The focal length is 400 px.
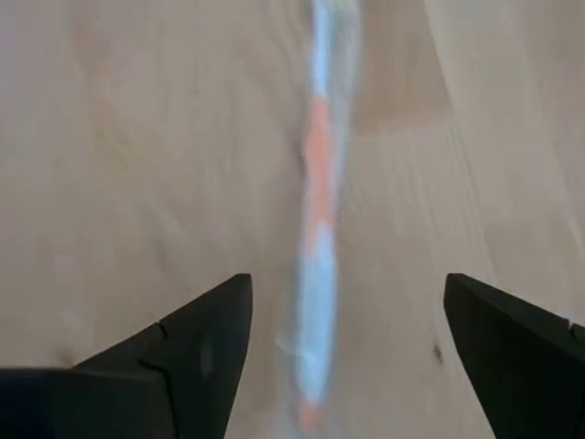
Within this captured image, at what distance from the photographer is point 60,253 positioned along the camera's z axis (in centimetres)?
13.6

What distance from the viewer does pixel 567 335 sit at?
0.216 feet

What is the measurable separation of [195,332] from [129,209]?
0.083 m

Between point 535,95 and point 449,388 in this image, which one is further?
point 535,95

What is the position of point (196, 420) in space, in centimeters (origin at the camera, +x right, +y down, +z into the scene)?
(-1.7, 3.5, 7.0)

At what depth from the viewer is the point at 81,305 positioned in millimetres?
135

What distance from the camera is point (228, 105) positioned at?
151mm

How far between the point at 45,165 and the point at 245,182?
0.068 meters

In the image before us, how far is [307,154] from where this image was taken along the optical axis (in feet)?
0.505

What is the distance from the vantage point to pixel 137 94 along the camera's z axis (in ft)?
0.480

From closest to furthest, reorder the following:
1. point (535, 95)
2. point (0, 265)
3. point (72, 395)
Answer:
point (72, 395) → point (0, 265) → point (535, 95)

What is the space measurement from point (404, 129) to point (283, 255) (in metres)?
0.073

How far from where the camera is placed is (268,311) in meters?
0.144

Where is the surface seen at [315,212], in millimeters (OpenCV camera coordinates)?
(9, -3, 152)

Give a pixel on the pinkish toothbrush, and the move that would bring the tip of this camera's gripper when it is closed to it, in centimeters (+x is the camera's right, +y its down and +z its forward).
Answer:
[319, 183], offset (-0.5, -3.3, 4.5)

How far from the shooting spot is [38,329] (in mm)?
132

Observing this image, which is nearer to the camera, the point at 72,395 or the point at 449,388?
the point at 72,395

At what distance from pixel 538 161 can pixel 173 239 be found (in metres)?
0.159
